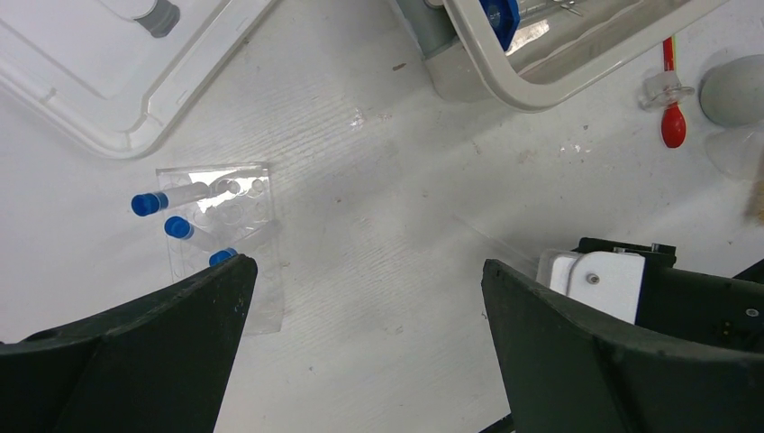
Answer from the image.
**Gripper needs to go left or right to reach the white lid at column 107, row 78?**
left

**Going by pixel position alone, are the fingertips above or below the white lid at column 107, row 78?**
below

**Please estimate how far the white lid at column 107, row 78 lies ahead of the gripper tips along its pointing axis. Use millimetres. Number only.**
183

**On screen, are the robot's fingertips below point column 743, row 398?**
no

